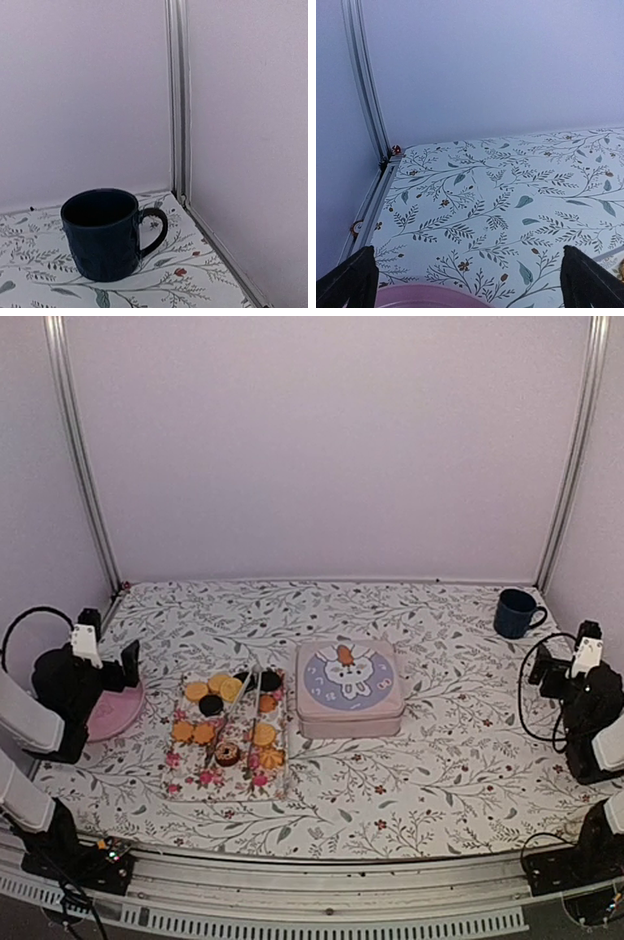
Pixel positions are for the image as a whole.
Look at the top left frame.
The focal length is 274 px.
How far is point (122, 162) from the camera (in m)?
0.526
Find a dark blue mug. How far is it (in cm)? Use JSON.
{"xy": [103, 233], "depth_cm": 27.2}
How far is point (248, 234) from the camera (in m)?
0.350
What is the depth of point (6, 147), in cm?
45.8
